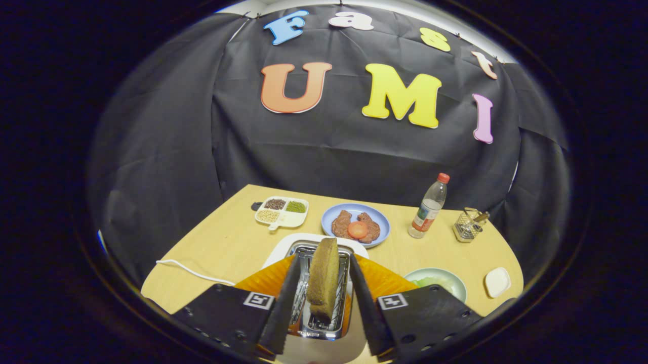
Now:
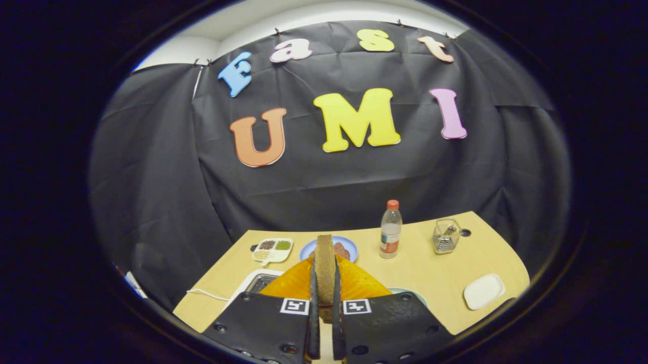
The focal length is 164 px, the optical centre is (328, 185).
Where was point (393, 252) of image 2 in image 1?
[425, 231]
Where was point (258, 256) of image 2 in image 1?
[264, 217]
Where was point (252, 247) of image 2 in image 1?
[254, 205]
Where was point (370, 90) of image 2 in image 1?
[422, 74]
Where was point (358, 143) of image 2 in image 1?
[399, 116]
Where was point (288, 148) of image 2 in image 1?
[323, 102]
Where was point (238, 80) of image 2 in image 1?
[286, 31]
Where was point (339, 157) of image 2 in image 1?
[376, 125]
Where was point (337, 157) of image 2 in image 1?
[374, 124]
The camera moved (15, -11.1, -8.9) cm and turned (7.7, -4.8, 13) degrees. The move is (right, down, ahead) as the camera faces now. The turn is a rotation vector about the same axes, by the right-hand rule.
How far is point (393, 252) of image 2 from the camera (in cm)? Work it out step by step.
Same point in image 1: (425, 231)
Lens distortion: too large to triangulate
Depth ≈ 45.7 cm
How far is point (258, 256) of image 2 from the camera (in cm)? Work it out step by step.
Same point in image 1: (264, 217)
Lens distortion: too large to triangulate
Depth ≈ 53.9 cm
